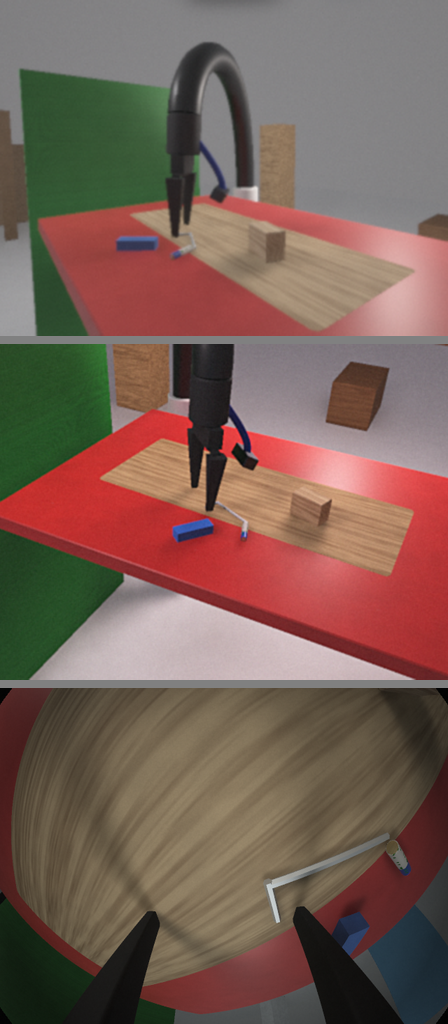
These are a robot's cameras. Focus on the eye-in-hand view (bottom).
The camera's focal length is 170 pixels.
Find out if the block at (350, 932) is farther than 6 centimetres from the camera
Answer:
yes
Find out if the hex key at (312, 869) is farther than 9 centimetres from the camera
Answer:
no
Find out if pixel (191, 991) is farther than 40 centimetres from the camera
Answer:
no
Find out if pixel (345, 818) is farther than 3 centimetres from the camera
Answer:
yes
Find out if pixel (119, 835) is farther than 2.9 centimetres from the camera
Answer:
yes
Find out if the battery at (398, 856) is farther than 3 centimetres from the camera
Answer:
yes
